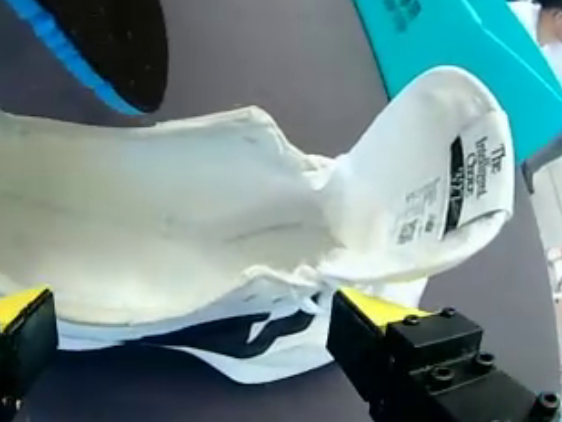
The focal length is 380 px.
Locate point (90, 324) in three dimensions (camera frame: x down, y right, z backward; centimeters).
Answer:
(4.0, -6.0, -11.1)

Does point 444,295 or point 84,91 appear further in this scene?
point 444,295

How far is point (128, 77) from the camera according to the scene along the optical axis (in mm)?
83

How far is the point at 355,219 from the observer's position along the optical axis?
6.25 inches

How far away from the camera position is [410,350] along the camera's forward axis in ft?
0.246

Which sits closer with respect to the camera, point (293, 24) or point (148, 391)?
point (148, 391)

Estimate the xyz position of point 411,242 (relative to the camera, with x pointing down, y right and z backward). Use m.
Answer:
(0.012, 0.046, -0.129)

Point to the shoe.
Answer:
(131, 237)

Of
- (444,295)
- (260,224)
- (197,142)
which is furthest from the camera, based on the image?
(444,295)

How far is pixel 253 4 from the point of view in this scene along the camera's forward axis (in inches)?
14.39

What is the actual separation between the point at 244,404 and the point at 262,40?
30.9 centimetres

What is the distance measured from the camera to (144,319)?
0.112m

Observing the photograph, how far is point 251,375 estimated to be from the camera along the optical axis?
0.665ft

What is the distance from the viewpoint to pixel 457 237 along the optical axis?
10.7cm

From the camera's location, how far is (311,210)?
0.546ft

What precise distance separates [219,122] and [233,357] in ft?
0.378

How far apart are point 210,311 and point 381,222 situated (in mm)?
74

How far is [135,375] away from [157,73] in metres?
0.157
